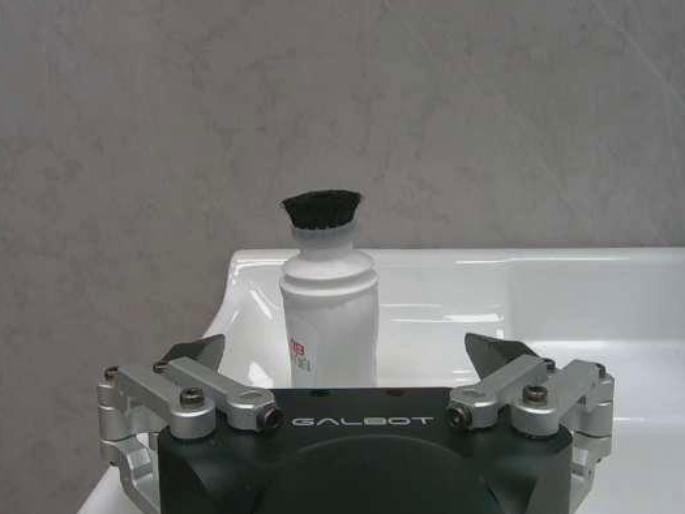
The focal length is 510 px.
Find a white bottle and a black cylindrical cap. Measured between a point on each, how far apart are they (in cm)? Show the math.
White bottle: pixel (330, 281), depth: about 19.3 cm
Black cylindrical cap: pixel (326, 209), depth: about 19.5 cm
Gap in the image plane: about 2.7 cm
Depth gap = 19.5 - 19.3 = 0.2 cm
Straight-line distance = sqrt(gap in the image plane^2 + depth gap^2) = sqrt(2.7^2 + 0.2^2) = 2.7 cm
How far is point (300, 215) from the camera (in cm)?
19.7
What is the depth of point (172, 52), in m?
0.40
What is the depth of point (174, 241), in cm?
42.9
